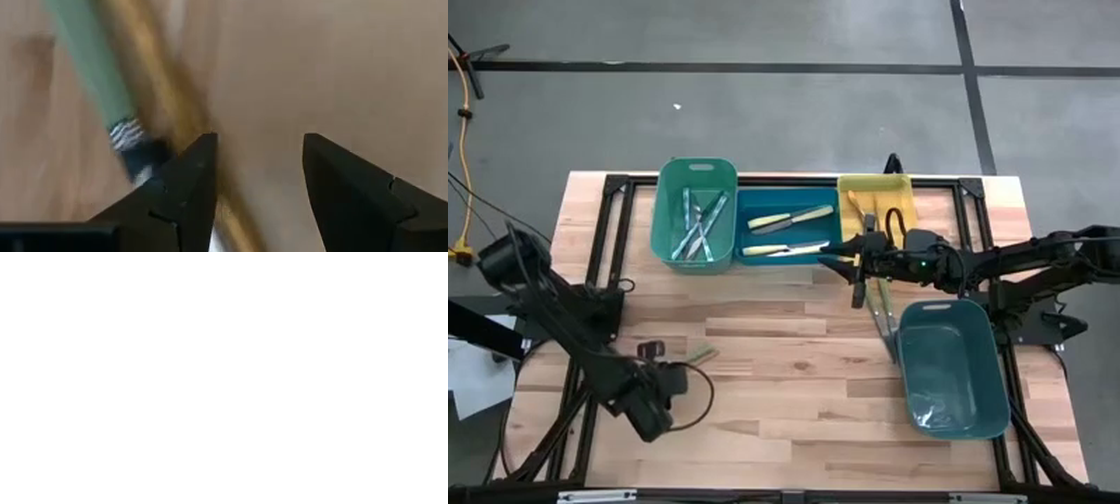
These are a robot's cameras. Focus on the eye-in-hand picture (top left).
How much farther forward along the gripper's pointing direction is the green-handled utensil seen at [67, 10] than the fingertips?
Approx. 2.2 cm.
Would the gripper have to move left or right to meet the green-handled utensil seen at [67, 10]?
Confirmed: left.
